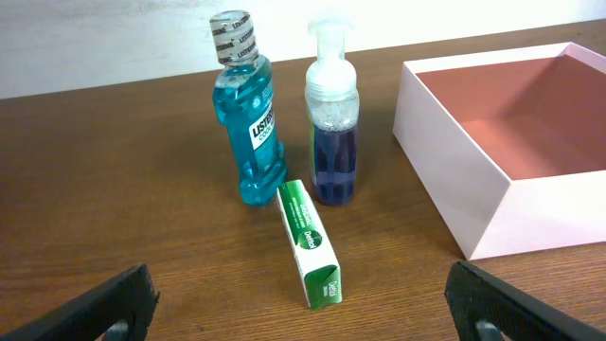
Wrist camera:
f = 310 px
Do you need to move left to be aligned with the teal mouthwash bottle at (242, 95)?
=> yes
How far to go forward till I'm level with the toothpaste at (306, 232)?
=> Looking down the gripper's axis, the fingertips are behind the toothpaste at (306, 232) by 108 mm.
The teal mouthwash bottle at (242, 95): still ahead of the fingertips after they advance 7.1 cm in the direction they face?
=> yes
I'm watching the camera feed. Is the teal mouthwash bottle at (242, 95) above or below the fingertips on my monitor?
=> In the picture, the teal mouthwash bottle at (242, 95) is above the fingertips.
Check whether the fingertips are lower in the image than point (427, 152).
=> Yes.
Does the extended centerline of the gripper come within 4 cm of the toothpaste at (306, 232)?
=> no
